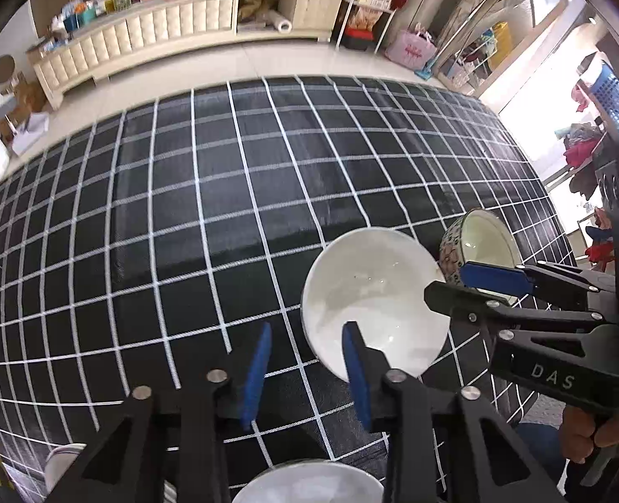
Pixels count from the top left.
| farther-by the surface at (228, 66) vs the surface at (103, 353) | 80.9 centimetres |
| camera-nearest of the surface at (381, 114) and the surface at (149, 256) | The surface at (149, 256) |
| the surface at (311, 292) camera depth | 15.7 centimetres |
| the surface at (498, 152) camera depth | 38.4 centimetres |
